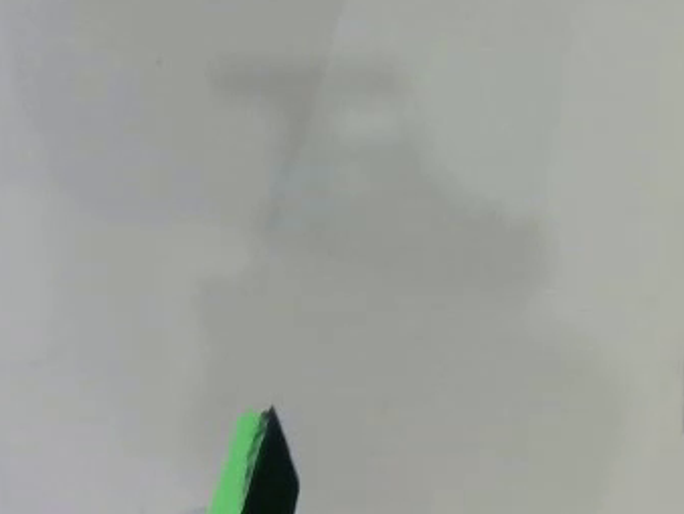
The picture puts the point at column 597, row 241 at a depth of 12.8 inches.
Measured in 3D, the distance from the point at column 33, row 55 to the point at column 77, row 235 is 3.5 inches.
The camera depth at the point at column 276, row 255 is 13.1 inches.
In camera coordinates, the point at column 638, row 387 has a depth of 13.4 inches.
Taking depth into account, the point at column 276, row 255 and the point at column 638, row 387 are 7.4 inches apart.
